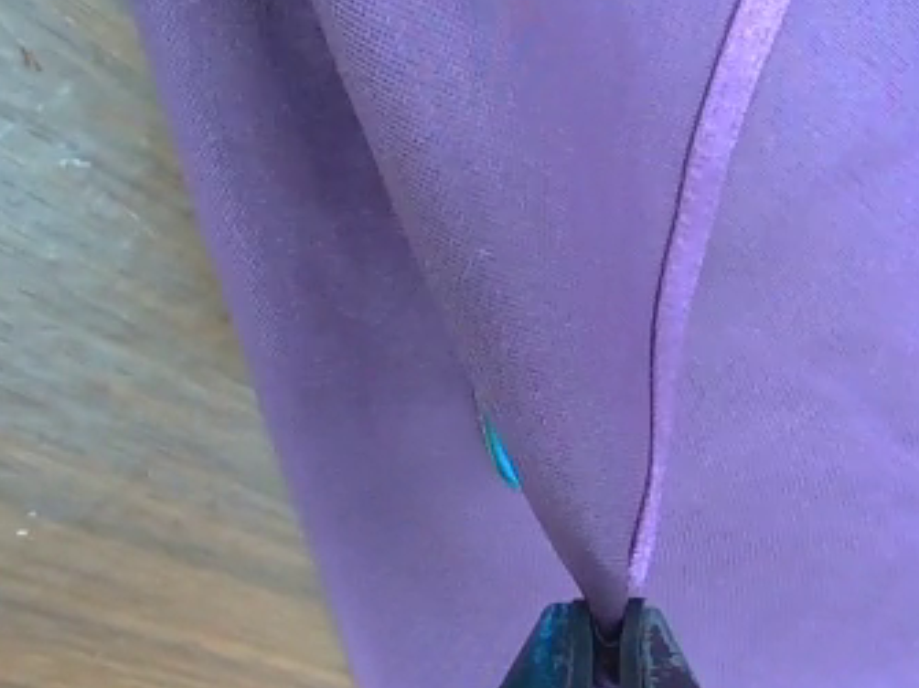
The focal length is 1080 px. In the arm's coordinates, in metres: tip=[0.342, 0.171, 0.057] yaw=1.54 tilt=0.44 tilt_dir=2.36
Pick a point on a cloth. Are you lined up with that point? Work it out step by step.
Cloth: pixel (903, 215)
Going straight down, the gripper lands at: (537, 483)
Error right in the picture ≈ 0.065 m
Error up in the picture ≈ 0.039 m
Picture right, in the arm's axes = (cos(yaw), sin(yaw)) = (cos(1.54), sin(1.54)) = (0.031, 1.000)
Picture up, in the arm's axes = (-sin(yaw), cos(yaw)) = (-1.000, 0.031)
Move = error right × picture right + error up × picture up = 0.065 × (0.031, 1.000) + 0.039 × (-1.000, 0.031) = (-0.037, 0.066) m
New position = tip + move = (0.342, 0.171) + (-0.037, 0.066) = (0.305, 0.237) m
Length of the move = √((-0.037)² + 0.066²) = 0.076 m
Lined up (within 0.02 m)? 0.076 ≥ 0.02, so no
